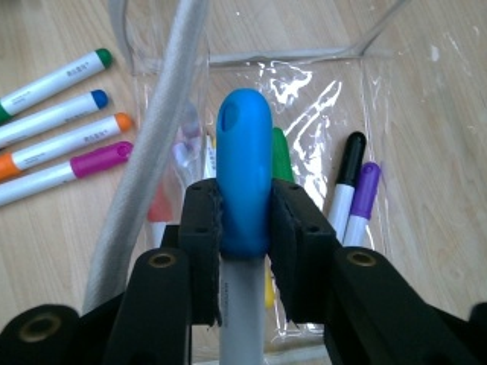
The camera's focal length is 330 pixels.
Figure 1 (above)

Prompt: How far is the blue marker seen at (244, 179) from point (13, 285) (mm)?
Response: 233 mm

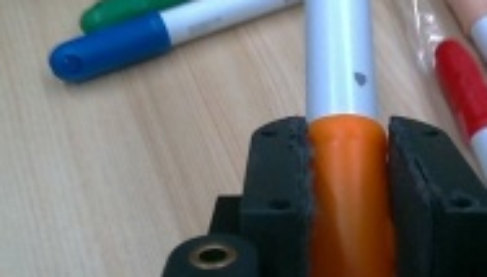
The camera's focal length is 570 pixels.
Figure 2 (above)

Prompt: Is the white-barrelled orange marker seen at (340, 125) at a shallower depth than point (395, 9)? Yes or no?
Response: yes

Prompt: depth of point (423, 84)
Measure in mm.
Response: 232 mm

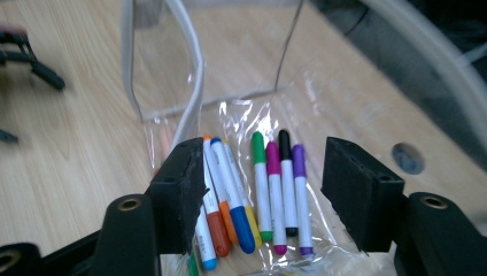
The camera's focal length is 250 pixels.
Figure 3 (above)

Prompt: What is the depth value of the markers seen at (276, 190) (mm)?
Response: 297 mm

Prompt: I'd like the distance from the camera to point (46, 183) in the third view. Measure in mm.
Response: 282 mm

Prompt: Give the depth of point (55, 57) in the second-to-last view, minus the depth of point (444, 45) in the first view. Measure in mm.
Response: -90 mm

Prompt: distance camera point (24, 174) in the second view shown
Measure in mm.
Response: 214 mm

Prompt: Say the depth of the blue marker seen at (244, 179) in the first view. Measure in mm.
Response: 94 mm

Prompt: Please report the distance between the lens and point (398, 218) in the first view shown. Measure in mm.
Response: 287 mm

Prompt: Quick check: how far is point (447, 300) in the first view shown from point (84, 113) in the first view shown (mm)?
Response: 328 mm

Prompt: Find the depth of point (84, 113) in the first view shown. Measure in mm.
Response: 243 mm

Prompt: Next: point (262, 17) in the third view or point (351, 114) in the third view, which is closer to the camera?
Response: point (351, 114) in the third view

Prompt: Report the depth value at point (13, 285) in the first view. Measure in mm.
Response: 231 mm

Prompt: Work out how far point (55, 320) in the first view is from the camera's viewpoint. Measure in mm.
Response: 53 mm

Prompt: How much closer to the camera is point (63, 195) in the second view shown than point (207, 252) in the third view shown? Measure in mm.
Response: 41 mm

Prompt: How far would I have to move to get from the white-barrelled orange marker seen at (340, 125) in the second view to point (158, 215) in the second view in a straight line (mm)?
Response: 111 mm

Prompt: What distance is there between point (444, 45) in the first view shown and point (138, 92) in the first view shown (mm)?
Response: 276 mm

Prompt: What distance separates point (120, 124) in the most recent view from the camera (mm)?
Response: 325 mm

